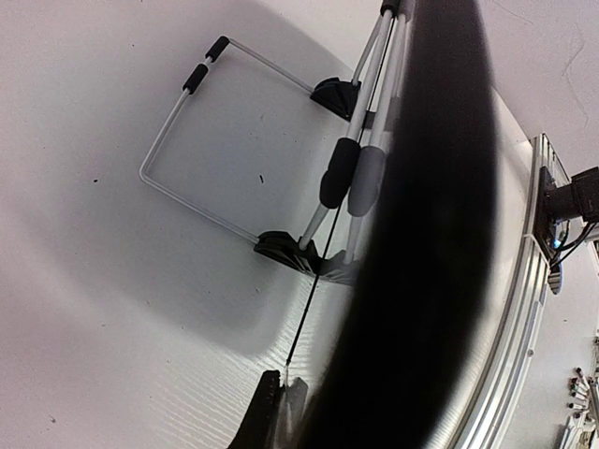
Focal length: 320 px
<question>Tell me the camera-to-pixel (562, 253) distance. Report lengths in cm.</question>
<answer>Roughly 44.6 centimeters.</answer>
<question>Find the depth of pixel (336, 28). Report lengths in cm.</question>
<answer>Roughly 33.9 centimeters.</answer>
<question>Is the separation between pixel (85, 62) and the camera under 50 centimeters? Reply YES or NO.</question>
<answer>YES.</answer>
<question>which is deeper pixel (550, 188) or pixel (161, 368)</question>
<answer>Pixel (550, 188).</answer>
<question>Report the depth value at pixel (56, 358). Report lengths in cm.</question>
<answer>Roughly 15.3 centimeters.</answer>
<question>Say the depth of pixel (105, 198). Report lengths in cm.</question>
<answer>Roughly 19.2 centimeters.</answer>
